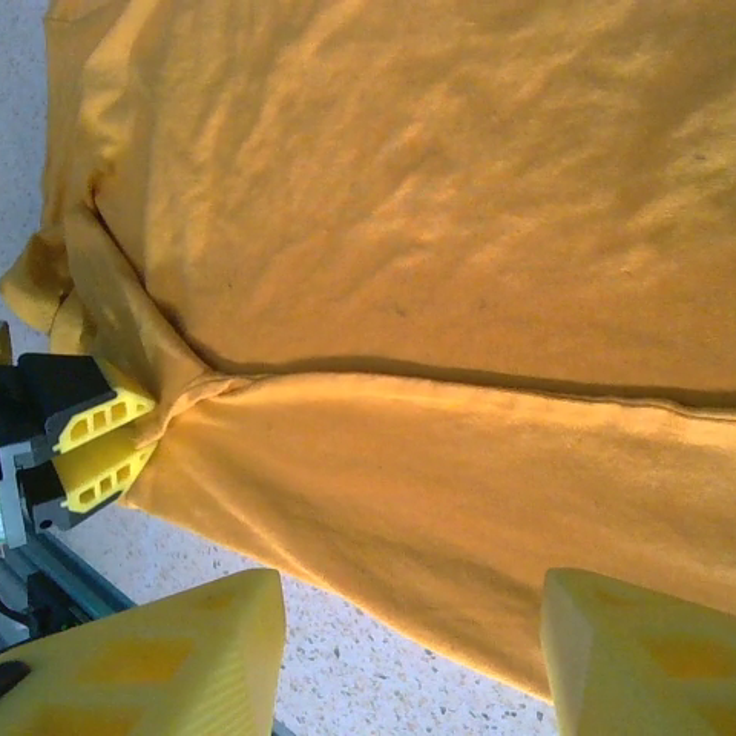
Can you tell me the distance from the gripper's fingers to the orange cloth at x=489, y=295?
Around 13.6 centimetres to the orange cloth at x=489, y=295.
